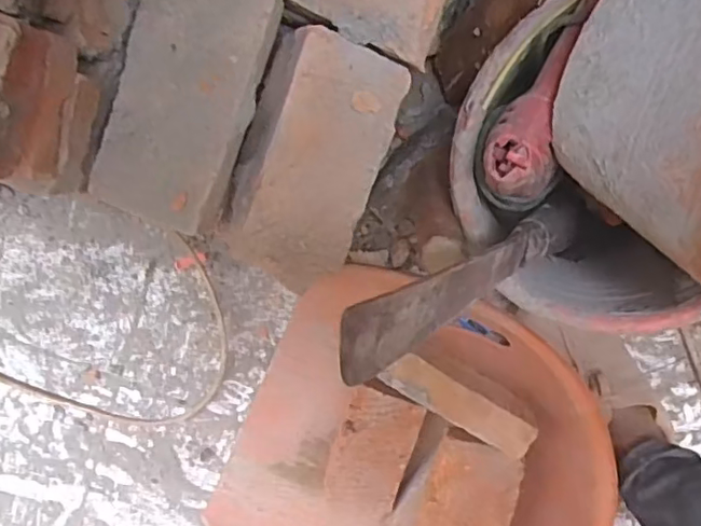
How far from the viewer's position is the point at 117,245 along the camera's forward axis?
76.5cm

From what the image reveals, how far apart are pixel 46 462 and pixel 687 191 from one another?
818 mm

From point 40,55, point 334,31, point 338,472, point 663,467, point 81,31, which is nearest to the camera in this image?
point 40,55

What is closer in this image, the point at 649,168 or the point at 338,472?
the point at 649,168

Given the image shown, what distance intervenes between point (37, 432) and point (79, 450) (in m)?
0.061

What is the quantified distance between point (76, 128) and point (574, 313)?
1.342ft

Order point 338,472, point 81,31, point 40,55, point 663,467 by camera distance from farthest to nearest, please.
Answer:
point 338,472 → point 663,467 → point 81,31 → point 40,55

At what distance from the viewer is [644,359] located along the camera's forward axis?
73.8cm

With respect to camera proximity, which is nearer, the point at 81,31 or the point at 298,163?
the point at 81,31

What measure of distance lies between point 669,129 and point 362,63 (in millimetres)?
225

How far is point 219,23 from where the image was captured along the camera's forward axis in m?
0.448

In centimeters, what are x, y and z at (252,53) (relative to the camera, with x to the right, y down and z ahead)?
(-6.9, -14.9, 44.9)

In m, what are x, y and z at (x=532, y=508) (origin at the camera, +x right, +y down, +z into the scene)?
(0.212, 0.286, 0.735)

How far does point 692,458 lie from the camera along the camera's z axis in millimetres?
649

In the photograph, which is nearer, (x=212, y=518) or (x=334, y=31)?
(x=334, y=31)

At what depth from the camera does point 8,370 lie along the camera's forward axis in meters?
0.809

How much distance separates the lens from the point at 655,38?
14.57 inches

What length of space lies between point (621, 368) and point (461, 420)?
0.191 metres

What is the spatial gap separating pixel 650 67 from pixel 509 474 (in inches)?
17.69

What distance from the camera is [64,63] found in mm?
392

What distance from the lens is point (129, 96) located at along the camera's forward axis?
46.0cm

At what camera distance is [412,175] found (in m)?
0.653

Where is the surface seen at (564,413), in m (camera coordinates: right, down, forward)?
(0.221, 0.155, 0.651)
